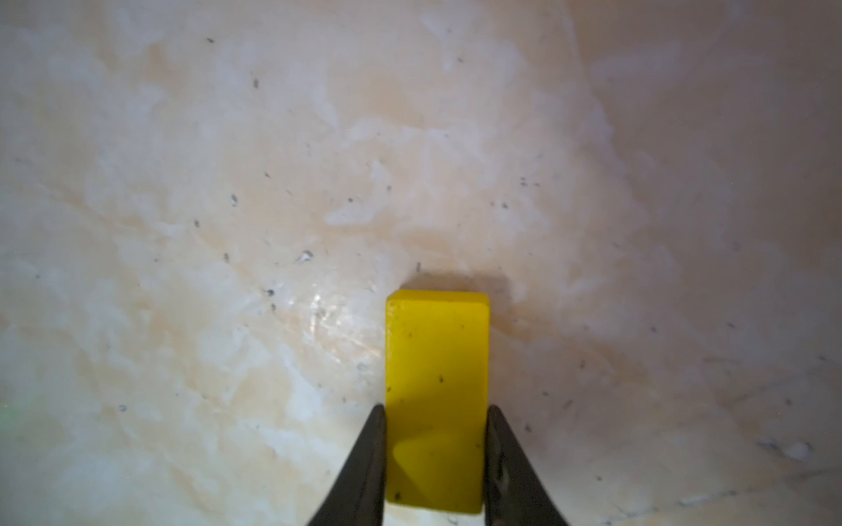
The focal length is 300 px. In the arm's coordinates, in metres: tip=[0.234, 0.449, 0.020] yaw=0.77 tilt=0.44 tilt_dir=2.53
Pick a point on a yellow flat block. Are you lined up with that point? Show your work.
Yellow flat block: at (437, 391)
Spot straight below the gripper: (422, 428)
Gap right in the image ≈ 0.004 m
Gap up in the image ≈ 0.014 m
Image right, in the arm's axes = (cos(yaw), sin(yaw)) = (cos(0.77), sin(0.77)) = (0.718, 0.696)
Image up, in the arm's axes = (-sin(yaw), cos(yaw)) = (-0.696, 0.718)
Move = gap right × image right + gap up × image up = 0.004 × (0.718, 0.696) + 0.014 × (-0.696, 0.718) = (-0.007, 0.013) m
Target = tip + move = (0.234, 0.449) + (-0.007, 0.013) = (0.227, 0.462) m
Distance to move = √((-0.007)² + 0.013²) = 0.015 m
Lined up (within 0.02 m)? 0.015 < 0.02, so yes
